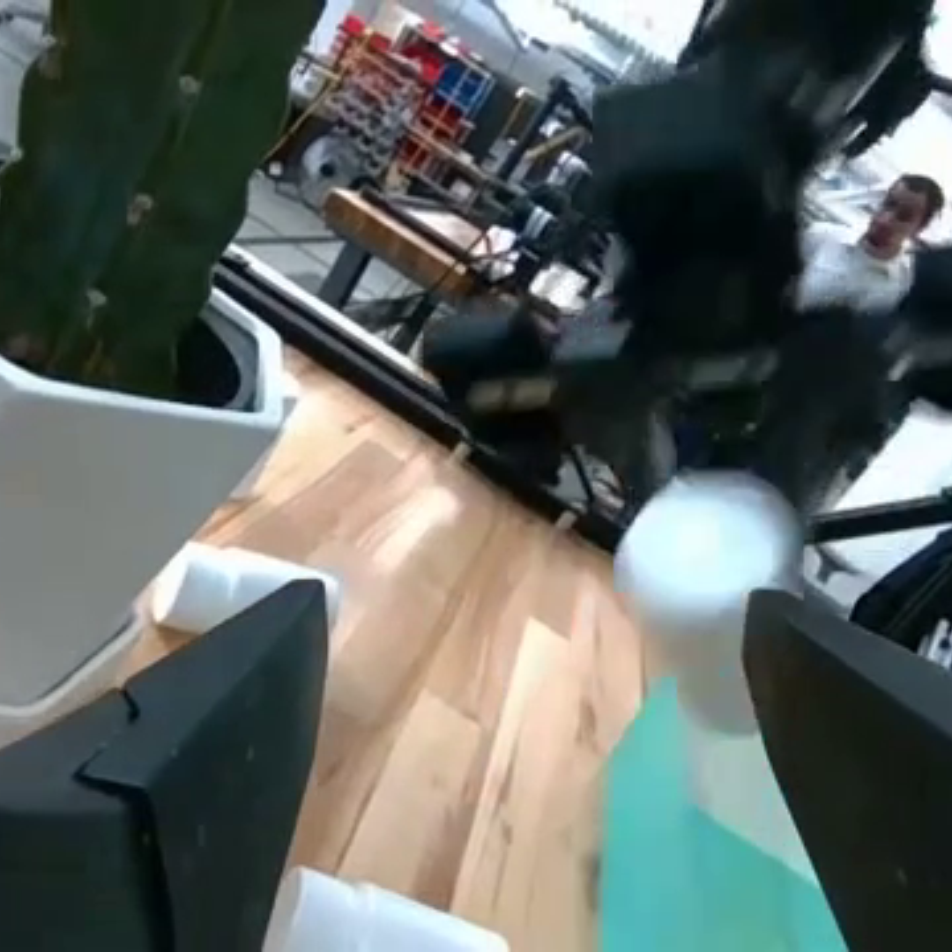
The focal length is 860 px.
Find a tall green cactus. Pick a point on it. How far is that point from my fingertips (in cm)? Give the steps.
Where the fingertips would meet: pixel (550, 633), depth: about 11.0 cm
Tall green cactus: pixel (157, 80), depth: about 20.2 cm
Forward = object depth - fingertip depth = 20.2 - 11.0 = 9.2 cm
Right of the fingertips: about -8.5 cm
Down from the fingertips: about -11.5 cm
Total distance = sqrt(forward^2 + right^2 + down^2) = sqrt(9.2^2 + (-8.5)^2 + (-11.5)^2) = 17.0 cm
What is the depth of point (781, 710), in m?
0.096
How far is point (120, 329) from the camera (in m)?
0.235
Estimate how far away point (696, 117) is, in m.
0.225
